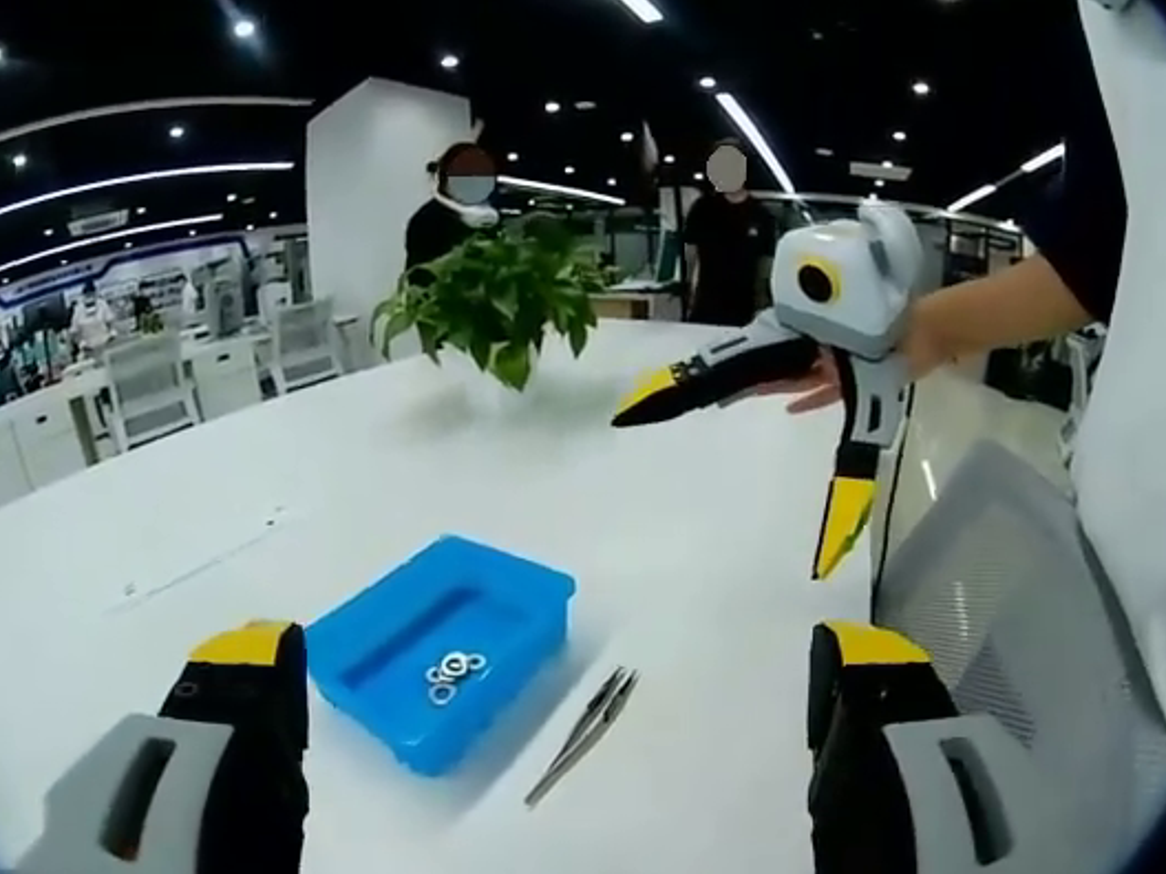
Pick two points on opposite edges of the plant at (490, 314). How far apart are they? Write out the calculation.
Real size ≈ 33.9 cm
Edge pixels: (425, 351), (597, 256)
Size in the image = √((597 - 425)² + (351 - 256)²) = 196 px
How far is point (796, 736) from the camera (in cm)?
20.9
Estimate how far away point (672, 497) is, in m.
0.511
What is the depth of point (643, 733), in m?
0.232
